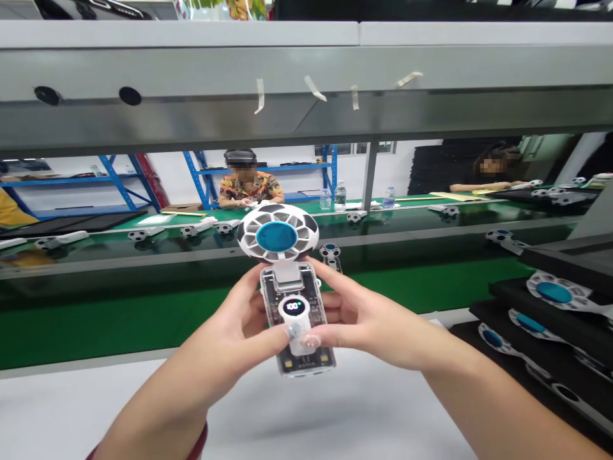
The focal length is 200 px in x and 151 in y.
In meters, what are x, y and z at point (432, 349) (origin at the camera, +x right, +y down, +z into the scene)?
(0.087, 0.110, 0.140)

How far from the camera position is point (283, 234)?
0.141 m

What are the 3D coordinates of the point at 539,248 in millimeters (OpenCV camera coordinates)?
(246, 26, 217)

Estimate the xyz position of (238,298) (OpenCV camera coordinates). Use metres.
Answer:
(-0.052, 0.069, 0.151)

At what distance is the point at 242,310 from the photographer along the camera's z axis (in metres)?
0.148

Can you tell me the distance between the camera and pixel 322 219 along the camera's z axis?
136.6 centimetres

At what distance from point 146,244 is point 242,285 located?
1.006 m

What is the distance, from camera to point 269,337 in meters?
0.128

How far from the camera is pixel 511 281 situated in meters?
0.258

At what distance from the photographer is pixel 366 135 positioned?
0.984 metres

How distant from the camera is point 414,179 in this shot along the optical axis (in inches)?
154.30

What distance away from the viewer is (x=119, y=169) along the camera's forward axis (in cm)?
318.8

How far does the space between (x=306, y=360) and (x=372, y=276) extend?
0.408 meters

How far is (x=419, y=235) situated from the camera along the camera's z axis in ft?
2.600
